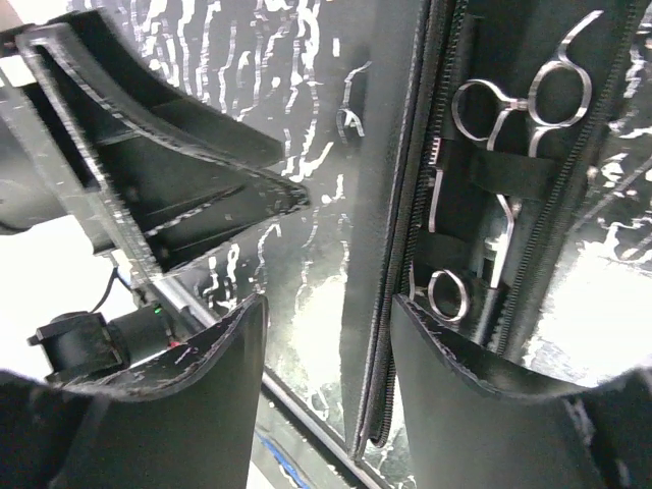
In camera coordinates, point (420, 171) has a depth of 8.0 in.
Point (218, 358) lies at roughly 3.4 in from the camera.
The camera is separated from point (1, 220) by 6.7 in.
Along the camera's viewing axis, point (152, 384) is 2.7 in out.
Looking at point (289, 338) and point (3, 159), the camera sits closer to point (3, 159).
